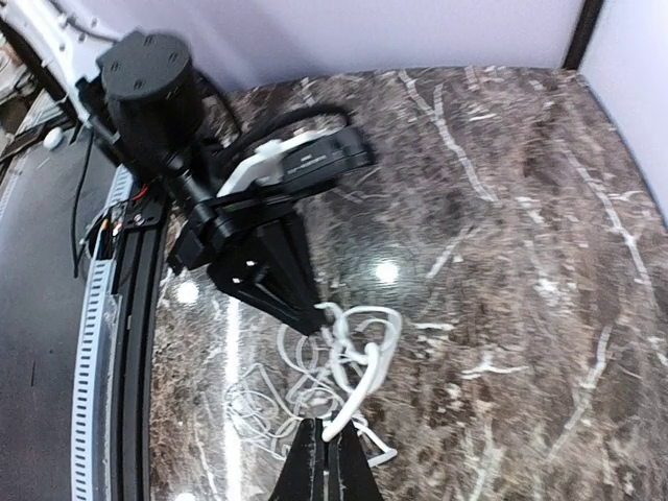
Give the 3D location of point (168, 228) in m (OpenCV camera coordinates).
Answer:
(-0.210, -0.031, 0.451)

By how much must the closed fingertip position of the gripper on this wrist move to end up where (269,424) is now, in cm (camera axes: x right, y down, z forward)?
(-5.5, 12.1, 23.4)

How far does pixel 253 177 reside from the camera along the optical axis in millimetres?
215

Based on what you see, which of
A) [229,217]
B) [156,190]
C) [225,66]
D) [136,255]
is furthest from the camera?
[225,66]

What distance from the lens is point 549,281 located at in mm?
352

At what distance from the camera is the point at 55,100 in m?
0.530

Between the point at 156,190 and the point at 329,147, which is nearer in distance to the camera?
the point at 329,147

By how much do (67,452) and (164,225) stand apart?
13.25 inches

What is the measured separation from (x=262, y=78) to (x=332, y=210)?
0.327m

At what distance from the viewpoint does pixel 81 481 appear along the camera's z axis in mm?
306

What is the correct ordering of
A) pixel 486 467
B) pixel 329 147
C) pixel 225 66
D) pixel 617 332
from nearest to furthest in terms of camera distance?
pixel 329 147 < pixel 486 467 < pixel 617 332 < pixel 225 66

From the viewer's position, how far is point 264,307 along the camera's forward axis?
0.241m

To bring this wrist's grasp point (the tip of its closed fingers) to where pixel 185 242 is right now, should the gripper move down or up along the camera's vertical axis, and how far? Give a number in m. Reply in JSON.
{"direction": "up", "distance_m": 0.057}

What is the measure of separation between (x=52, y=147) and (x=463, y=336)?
2.667 feet

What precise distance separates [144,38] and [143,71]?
3.4 centimetres

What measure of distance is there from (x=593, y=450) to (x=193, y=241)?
0.427 meters

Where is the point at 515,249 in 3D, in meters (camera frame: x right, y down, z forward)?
(0.221, -0.002, 0.374)

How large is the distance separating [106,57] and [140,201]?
321 millimetres

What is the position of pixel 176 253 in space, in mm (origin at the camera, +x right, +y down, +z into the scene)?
(-96, 1, 219)

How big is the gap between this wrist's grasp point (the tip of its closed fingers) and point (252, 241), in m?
0.144

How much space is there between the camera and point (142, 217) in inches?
17.83

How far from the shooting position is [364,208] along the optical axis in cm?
42.3

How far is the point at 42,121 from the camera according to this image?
2.124 ft

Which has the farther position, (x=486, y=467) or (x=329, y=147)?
(x=486, y=467)

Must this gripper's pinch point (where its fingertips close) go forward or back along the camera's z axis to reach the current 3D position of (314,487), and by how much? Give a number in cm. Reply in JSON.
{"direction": "back", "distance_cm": 3.0}

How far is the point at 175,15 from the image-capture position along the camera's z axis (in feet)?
1.472

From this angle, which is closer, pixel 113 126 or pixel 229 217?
pixel 229 217
